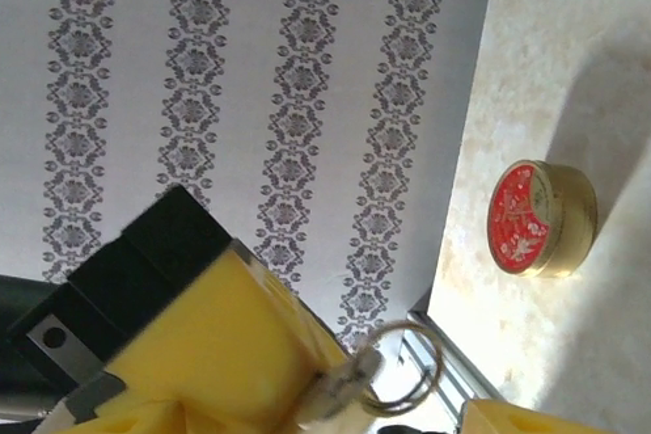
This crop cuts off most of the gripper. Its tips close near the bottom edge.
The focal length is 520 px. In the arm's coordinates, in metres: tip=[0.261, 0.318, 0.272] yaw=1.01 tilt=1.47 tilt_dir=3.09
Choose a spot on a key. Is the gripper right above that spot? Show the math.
Key: pixel (346, 391)
Spot straight below the gripper: (324, 424)
Error right in the picture ≈ 0.012 m
Error up in the picture ≈ 0.003 m
Picture right, in the arm's axes = (cos(yaw), sin(yaw)) = (cos(1.01), sin(1.01)) = (0.532, 0.847)
Picture up, in the arm's axes = (-sin(yaw), cos(yaw)) = (-0.847, 0.532)
Move = error right × picture right + error up × picture up = 0.012 × (0.532, 0.847) + 0.003 × (-0.847, 0.532) = (0.004, 0.012) m
New position = tip + move = (0.261, 0.318) + (0.004, 0.012) = (0.265, 0.330) m
Distance to move = √(0.004² + 0.012²) = 0.013 m
Lined up (within 0.02 m)? 0.013 < 0.02, so yes
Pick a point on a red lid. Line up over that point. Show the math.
Red lid: pixel (540, 220)
Spot straight below the gripper: (324, 424)
Error right in the picture ≈ -0.191 m, ignoring height (the point only appears right of the landing spot because of the viewpoint)
Error up in the picture ≈ 0.212 m
Picture right, in the arm's axes = (cos(yaw), sin(yaw)) = (cos(1.01), sin(1.01)) = (0.532, 0.847)
Picture up, in the arm's axes = (-sin(yaw), cos(yaw)) = (-0.847, 0.532)
Move = error right × picture right + error up × picture up = -0.191 × (0.532, 0.847) + 0.212 × (-0.847, 0.532) = (-0.281, -0.049) m
New position = tip + move = (0.261, 0.318) + (-0.281, -0.049) = (-0.020, 0.269) m
Distance to move = √((-0.281)² + (-0.049)²) = 0.285 m
Lined up to begin with (within 0.02 m)? 0.285 ≥ 0.02, so no
